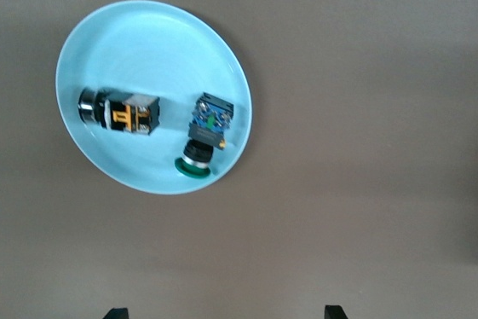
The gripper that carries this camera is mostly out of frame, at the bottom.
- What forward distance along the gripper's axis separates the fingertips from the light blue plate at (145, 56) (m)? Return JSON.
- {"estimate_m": 0.157}
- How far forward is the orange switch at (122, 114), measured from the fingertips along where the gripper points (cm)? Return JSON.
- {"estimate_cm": 14.5}
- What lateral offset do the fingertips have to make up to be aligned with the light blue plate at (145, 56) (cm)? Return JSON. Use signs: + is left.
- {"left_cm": 8.7}
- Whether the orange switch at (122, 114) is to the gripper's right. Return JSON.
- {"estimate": false}
